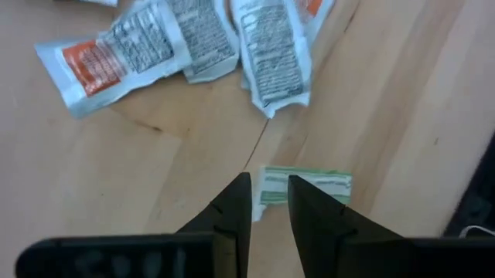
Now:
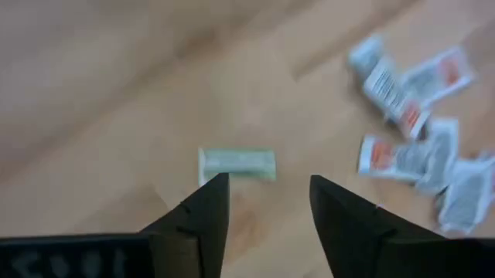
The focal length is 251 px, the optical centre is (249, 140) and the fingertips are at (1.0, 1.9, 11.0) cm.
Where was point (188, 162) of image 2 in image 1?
out of view
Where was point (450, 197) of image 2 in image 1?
[251, 63]
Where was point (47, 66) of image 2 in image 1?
out of view
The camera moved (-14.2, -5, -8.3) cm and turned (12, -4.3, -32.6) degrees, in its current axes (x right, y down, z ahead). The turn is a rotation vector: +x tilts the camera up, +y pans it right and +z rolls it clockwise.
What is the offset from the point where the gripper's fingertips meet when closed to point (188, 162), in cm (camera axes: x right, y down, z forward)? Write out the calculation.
Match in image 1: out of view, so can't triangulate
Depth by eye ≈ 18.4 cm
Right of the camera = (x - centre x) · depth / focal length = (188 - 249) · 18.4 / 251 = -4.5 cm
Down from the camera = (y - centre y) · depth / focal length = (162 - 140) · 18.4 / 251 = 1.6 cm
From the fingertips = (right, down, depth) - fingertips = (-4.5, 1.6, 18.4) - (1.0, 1.9, 11.0) = (-5.5, -0.3, 7.4) cm
Is that point where the fingertips would close? no
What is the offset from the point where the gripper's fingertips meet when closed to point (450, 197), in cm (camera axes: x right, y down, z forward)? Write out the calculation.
Match in image 1: (251, 63)
Lens distortion: small
With the camera's turn undone = (251, 63) rotated by (-12, 4.3, 32.6) degrees = (294, 133)
Parallax in x = 294 - 450 = -156 px
Pixels from centre = 294 - 249 = 45 px
Depth = (focal length · move right - pixels from centre · move ahead) / parallax = (251 · (-14.2) - 45 · (-8.3)) / (-156) = (-3564.2 - (-373.5)) / (-156) = -3190.7 / (-156) = 20.5 cm
Right of the camera ≈ 16.7 cm
Down from the camera ≈ 4.7 cm
From the fingertips = (right, down, depth) - fingertips = (16.7, 4.7, 20.5) - (1.0, 1.9, 11.0) = (15.7, 2.8, 9.5) cm
Is that point where the fingertips would close? no
